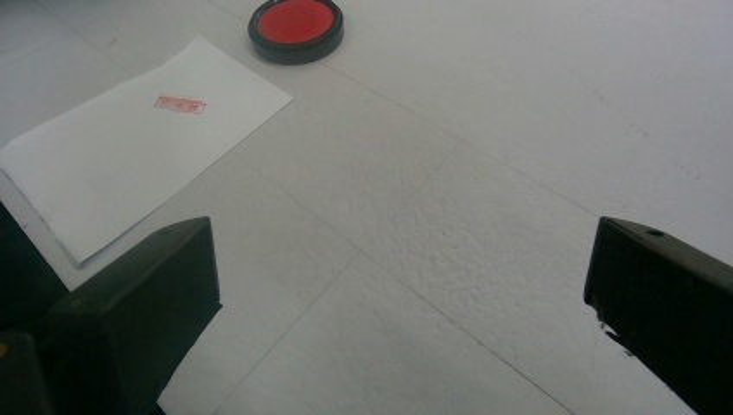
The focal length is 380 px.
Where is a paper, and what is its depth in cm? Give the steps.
Location: (102, 161)
Endpoints: (37, 210), (236, 60)
Size in pixels = sqrt((236 - 37)**2 + (210 - 60)**2) = 249 px
Real size ~ 15.2 cm
Distance from the camera = focal length * real size / size in pixels = 380 * 15.2 / 249 = 23.2 cm
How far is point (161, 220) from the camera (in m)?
0.203
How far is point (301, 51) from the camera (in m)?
0.255
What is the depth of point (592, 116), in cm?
22.8
